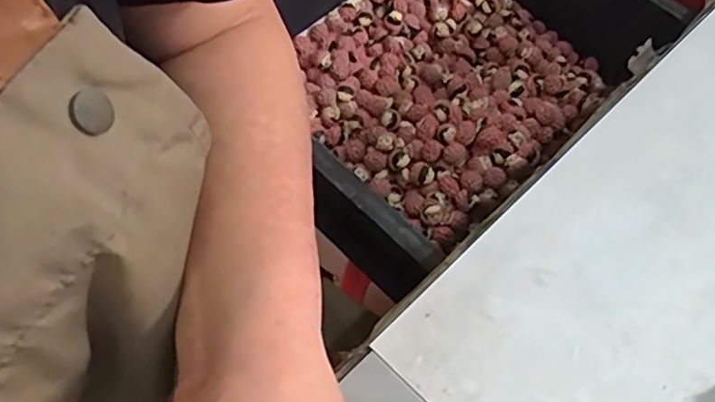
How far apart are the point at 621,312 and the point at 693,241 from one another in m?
0.05

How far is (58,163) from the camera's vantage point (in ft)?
0.56

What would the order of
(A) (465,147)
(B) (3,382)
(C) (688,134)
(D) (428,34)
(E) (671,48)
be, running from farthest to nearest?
1. (D) (428,34)
2. (A) (465,147)
3. (E) (671,48)
4. (C) (688,134)
5. (B) (3,382)

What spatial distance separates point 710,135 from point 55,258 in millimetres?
295

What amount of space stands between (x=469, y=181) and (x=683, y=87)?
244mm

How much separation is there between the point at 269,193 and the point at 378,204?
0.833 ft

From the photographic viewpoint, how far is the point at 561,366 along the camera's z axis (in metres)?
0.23

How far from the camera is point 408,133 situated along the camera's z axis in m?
0.59

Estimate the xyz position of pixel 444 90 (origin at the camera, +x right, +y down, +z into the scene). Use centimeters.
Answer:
(9.3, -11.6, 64.0)

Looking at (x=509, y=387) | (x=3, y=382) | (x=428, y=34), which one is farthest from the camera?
(x=428, y=34)

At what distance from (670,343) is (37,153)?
0.778ft

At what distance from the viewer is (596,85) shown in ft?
2.19

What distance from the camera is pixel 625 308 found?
250mm

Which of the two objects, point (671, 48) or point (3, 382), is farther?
point (671, 48)

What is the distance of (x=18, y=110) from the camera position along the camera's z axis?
0.16m

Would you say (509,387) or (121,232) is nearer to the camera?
(121,232)

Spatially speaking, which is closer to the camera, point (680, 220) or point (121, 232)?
point (121, 232)

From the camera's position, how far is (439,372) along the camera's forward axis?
231 mm

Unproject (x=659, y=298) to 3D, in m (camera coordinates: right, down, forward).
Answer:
(0.129, 0.041, 0.251)

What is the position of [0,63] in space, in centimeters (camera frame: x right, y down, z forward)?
(-9.0, -3.5, 16.0)

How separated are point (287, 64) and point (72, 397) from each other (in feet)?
0.58

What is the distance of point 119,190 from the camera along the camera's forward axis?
184mm

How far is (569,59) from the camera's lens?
69.8cm
